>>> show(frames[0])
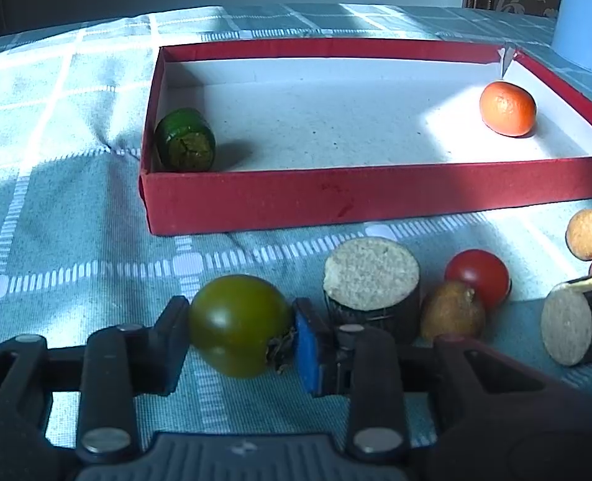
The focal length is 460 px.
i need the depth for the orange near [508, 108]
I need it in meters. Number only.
0.29
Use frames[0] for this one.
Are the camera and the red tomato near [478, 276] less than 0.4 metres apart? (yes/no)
Yes
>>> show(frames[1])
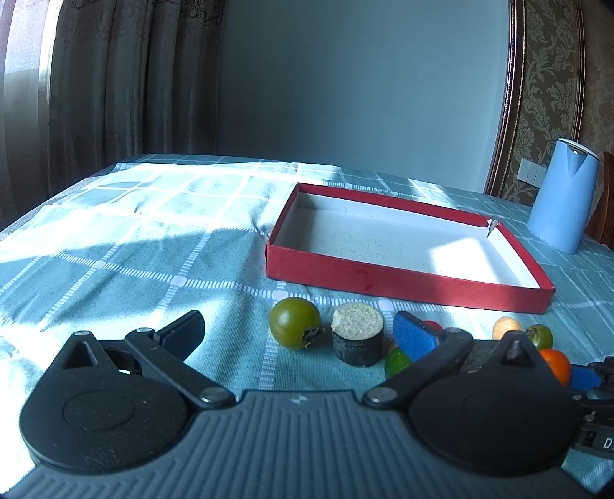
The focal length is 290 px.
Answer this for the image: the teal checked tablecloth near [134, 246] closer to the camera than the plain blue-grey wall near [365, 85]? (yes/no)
Yes
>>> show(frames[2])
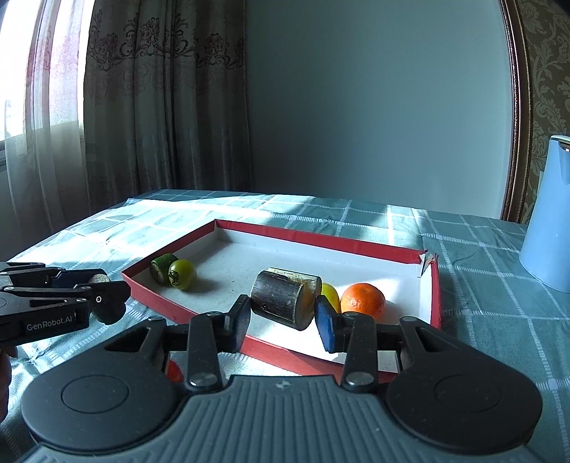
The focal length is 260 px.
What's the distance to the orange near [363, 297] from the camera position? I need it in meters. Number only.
0.23
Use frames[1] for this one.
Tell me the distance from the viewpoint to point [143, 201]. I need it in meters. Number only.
0.36
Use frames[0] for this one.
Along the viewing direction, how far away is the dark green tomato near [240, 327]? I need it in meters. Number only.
0.13
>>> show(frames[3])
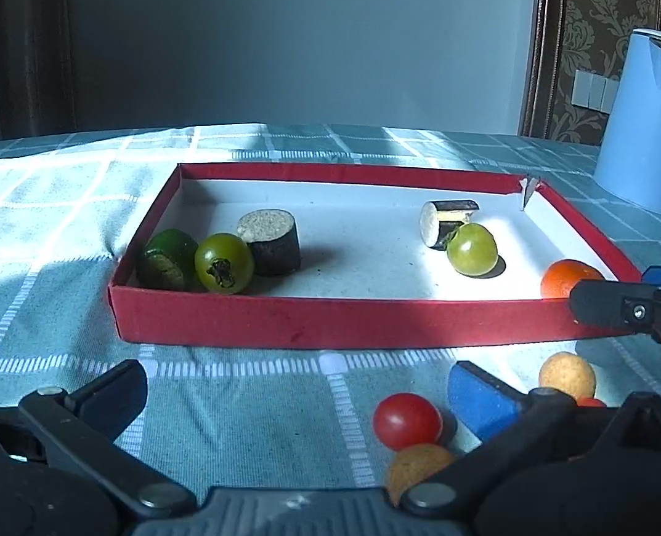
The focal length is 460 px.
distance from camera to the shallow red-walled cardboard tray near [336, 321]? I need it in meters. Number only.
0.21
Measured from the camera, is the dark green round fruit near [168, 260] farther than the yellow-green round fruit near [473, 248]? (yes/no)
No
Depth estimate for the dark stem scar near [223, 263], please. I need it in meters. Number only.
0.24
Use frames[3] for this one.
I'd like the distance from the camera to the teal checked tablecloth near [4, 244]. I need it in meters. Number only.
0.28
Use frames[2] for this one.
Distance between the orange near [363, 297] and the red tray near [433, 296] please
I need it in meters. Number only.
0.08
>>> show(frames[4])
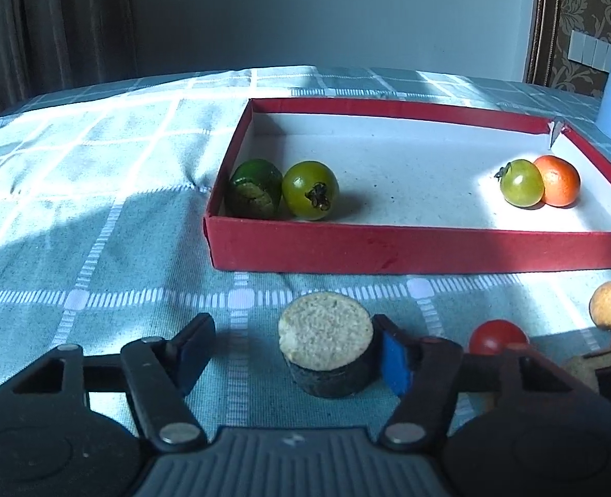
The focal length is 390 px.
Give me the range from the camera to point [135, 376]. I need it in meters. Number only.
0.08
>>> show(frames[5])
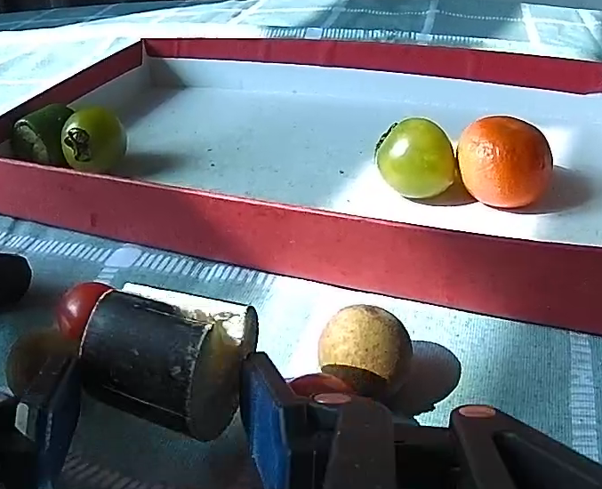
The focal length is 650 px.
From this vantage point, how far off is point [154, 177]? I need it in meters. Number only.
0.32
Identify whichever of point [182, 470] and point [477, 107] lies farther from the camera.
point [477, 107]
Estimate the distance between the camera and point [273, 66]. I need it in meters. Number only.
0.41
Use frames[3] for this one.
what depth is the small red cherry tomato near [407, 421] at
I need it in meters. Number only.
0.17
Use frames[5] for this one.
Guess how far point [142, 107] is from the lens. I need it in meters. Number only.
0.41
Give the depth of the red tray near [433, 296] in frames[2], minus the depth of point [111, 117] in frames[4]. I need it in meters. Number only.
-0.15
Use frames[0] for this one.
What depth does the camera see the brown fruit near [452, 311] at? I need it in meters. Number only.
0.15
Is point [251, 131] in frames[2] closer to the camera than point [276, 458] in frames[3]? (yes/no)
No
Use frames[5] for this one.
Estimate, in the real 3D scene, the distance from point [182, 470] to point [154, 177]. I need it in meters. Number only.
0.18
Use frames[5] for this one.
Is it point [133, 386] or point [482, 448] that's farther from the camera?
point [133, 386]
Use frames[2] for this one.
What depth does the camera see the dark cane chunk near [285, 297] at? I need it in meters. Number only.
0.13
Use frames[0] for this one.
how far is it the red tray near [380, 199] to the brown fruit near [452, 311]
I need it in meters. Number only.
0.07
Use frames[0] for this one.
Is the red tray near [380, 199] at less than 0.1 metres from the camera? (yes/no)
No
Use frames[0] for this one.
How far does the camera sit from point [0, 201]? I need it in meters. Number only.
0.22
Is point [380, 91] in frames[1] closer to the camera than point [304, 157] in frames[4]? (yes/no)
No
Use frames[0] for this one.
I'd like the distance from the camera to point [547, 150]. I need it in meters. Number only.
0.30
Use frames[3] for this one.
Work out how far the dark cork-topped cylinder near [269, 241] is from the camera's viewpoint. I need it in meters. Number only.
0.26
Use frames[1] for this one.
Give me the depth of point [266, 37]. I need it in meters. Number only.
1.00
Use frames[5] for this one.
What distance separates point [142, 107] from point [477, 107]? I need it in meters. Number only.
0.21
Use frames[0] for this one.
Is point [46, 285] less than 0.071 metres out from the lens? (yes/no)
No
